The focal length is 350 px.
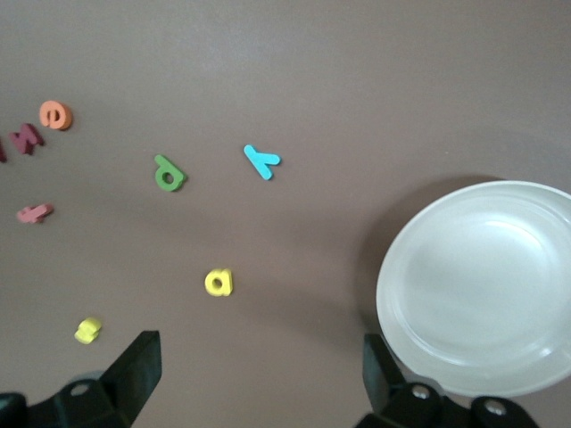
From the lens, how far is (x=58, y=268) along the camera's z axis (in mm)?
363

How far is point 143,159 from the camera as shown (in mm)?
328

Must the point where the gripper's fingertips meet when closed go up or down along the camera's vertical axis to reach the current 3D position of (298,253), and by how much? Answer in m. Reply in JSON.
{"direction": "up", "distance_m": 0.023}

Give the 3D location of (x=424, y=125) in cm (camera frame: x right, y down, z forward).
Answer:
(11.7, -7.7, 29.4)

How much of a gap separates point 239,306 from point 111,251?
0.468ft

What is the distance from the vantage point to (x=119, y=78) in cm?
31.5

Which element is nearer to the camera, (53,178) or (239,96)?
(239,96)

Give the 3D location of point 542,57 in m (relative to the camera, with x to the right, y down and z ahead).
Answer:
(0.204, -0.127, 0.275)

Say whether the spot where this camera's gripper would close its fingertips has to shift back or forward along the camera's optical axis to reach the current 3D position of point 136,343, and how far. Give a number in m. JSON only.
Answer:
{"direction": "back", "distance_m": 0.028}

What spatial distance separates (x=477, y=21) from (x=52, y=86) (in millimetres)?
379

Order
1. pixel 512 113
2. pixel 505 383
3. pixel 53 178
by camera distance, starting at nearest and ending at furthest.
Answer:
1. pixel 512 113
2. pixel 505 383
3. pixel 53 178

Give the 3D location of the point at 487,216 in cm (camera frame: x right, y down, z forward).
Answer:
(17.3, 0.1, 29.7)

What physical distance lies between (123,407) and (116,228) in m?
0.26

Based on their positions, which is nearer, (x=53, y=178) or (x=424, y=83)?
(x=424, y=83)

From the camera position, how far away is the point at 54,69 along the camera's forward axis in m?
0.32

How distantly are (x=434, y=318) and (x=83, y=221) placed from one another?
1.173 feet

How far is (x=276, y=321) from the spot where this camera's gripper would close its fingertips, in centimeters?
19.0

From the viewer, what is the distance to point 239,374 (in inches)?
14.36

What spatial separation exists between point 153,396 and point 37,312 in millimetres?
158

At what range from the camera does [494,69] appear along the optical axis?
280mm

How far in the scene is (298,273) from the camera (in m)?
0.33

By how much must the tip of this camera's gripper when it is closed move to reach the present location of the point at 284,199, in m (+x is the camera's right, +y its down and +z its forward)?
(0.008, -0.075, 0.157)

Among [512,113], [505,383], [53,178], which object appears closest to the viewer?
[512,113]

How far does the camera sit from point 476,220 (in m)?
0.30

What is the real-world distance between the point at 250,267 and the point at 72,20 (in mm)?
278

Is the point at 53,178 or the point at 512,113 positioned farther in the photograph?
the point at 53,178

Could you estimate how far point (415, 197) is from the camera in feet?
1.01
